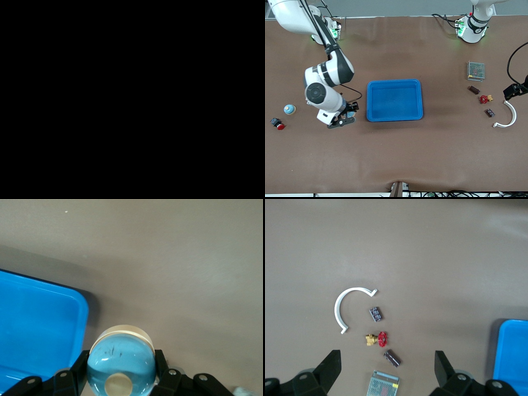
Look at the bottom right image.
Operator: How much is the distance from the capacitor at (x=392, y=358) to the spot at pixel (x=516, y=360) in millimeters?
Robot: ~424 millimetres
Operator: How far off is the spot at pixel (x=486, y=262) from whoever took this picture in millimeters?
Robot: ~526 millimetres
Operator: What depth does the camera see the spot at pixel (x=478, y=326) at in millimeters?
Robot: ~546 millimetres
Operator: For this image, determine the depth of the capacitor at (x=392, y=358). Answer in millimeters.
Robot: ~557 millimetres
